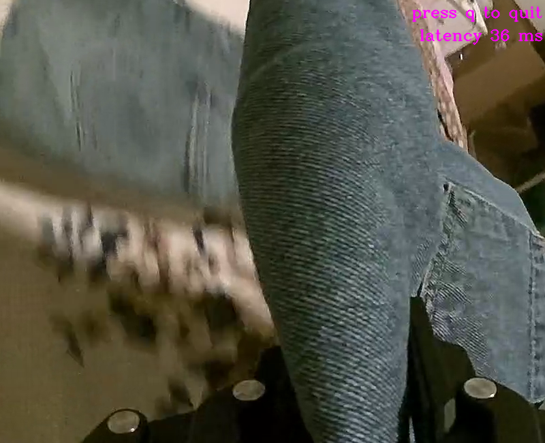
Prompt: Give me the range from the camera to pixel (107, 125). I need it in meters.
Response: 0.294 metres.

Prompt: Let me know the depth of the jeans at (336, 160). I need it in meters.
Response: 0.089 metres.

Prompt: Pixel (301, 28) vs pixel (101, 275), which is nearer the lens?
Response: Pixel (301, 28).

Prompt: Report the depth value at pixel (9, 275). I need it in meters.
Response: 0.259 metres.

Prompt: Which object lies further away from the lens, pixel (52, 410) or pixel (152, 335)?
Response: Pixel (152, 335).

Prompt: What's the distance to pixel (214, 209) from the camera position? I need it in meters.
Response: 0.329 metres.

